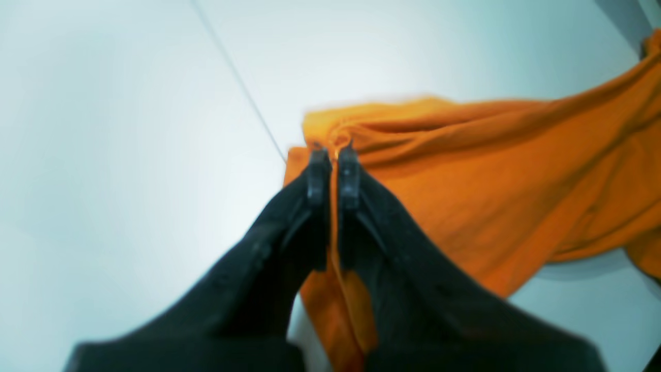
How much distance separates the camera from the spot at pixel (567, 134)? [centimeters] 24.0
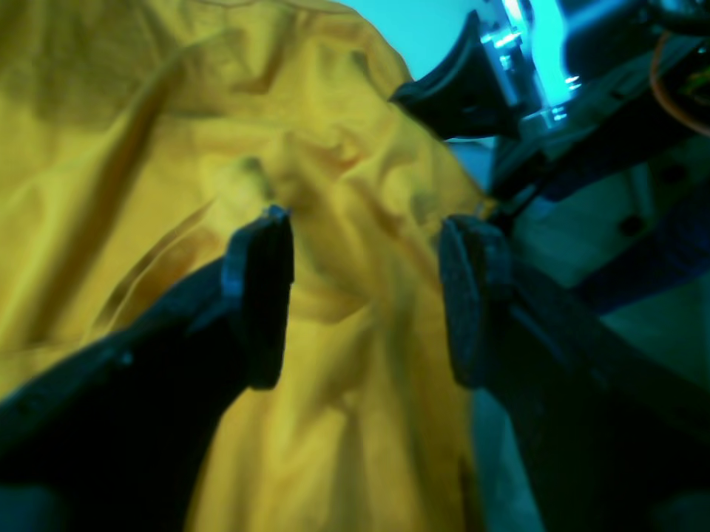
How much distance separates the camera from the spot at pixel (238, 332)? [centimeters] 8.4
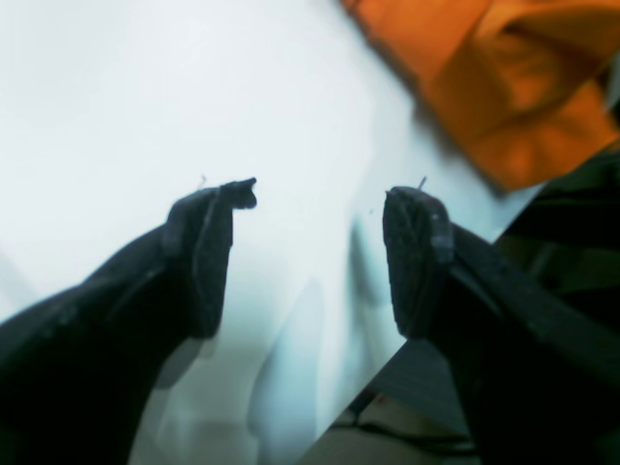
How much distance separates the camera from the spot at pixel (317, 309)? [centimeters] 13.8
